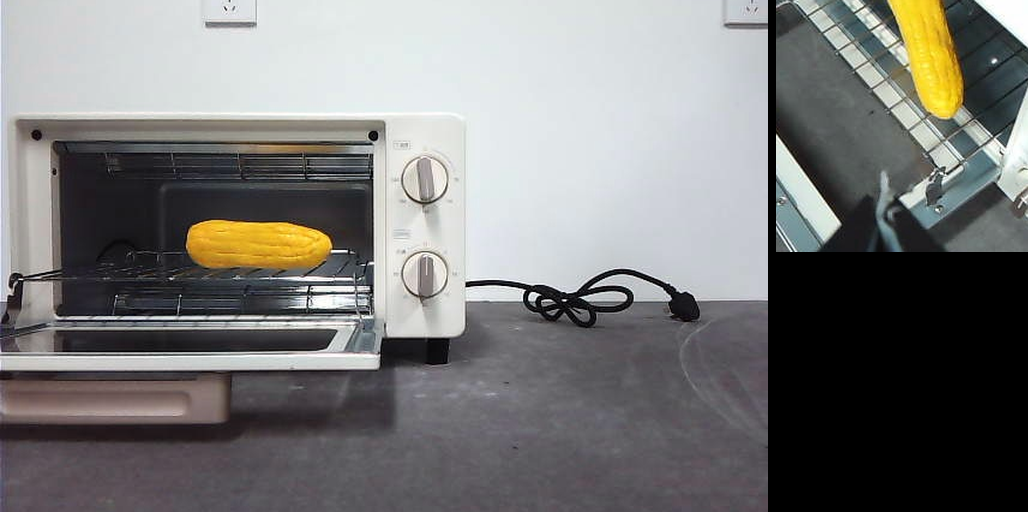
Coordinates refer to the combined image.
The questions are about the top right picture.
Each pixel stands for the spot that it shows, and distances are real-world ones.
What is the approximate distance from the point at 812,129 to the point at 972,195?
0.153 m

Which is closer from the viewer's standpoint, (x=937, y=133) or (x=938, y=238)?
(x=938, y=238)

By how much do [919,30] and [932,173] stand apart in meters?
0.122

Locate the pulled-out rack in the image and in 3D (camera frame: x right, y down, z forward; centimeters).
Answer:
(863,51), at (-3.7, -7.3, 50.8)

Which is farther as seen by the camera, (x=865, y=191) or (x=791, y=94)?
(x=791, y=94)

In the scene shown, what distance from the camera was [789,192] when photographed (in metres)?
0.421

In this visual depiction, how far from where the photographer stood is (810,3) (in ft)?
1.770

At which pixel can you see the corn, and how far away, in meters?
(926, 42), 0.386 meters

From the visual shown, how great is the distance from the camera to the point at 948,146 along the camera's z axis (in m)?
0.460

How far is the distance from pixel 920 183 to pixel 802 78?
6.16 inches

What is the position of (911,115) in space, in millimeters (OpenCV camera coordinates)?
(8, -10, 479)

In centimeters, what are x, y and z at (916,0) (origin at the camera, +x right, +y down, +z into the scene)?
(1.1, -9.5, 39.8)

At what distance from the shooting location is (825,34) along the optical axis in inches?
20.48

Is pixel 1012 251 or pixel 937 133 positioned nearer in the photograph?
pixel 1012 251

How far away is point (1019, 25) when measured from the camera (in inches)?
10.75

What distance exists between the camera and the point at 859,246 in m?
0.100

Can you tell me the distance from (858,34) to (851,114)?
0.276 feet

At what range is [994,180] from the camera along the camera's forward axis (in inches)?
16.68

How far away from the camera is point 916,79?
39.5cm
